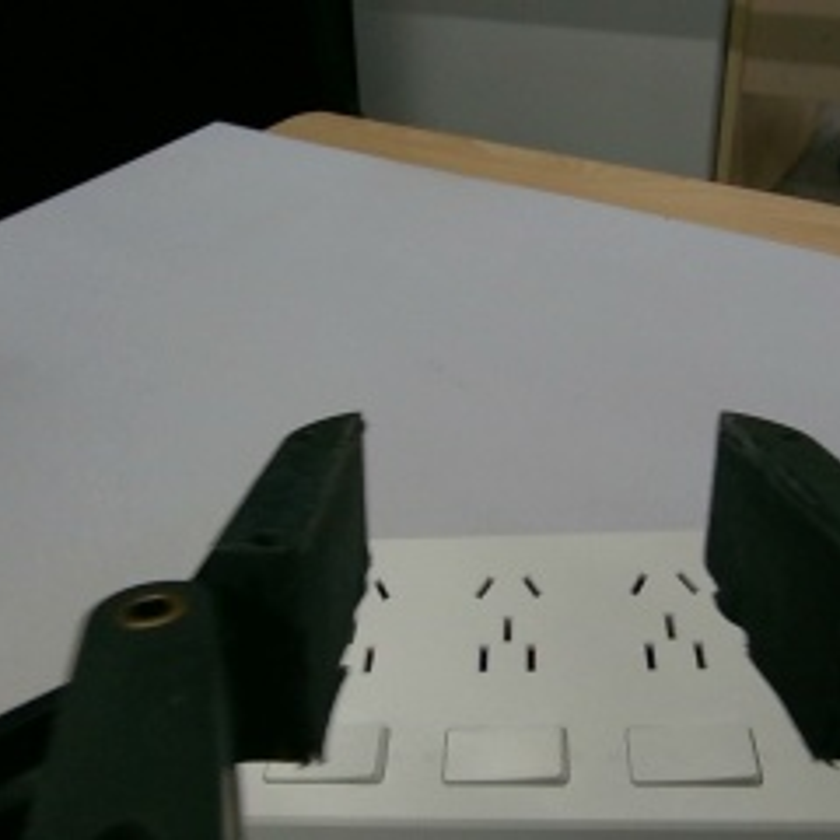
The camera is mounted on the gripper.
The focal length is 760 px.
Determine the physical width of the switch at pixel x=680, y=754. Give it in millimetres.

12 millimetres

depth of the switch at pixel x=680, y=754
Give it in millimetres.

177 millimetres

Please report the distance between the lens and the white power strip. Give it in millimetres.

189 millimetres

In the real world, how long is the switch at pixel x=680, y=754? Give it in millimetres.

28 millimetres

